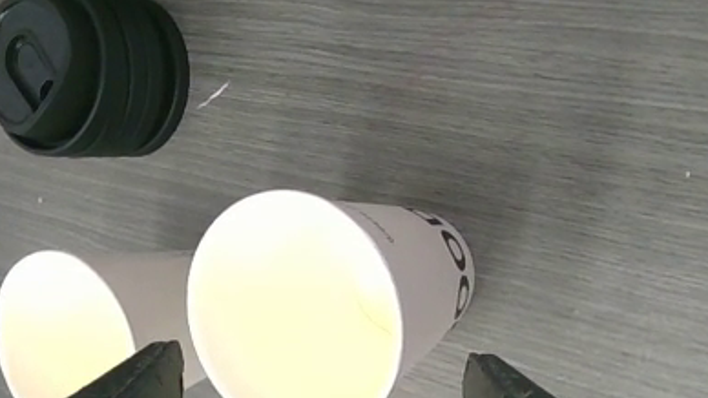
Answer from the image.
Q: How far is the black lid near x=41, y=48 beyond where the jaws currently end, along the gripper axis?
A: 23.1cm.
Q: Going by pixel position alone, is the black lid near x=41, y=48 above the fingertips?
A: Yes.
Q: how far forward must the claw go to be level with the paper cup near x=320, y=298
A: About 9.4cm.
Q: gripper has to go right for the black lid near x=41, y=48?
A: No
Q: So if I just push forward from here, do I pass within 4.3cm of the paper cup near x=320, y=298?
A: No
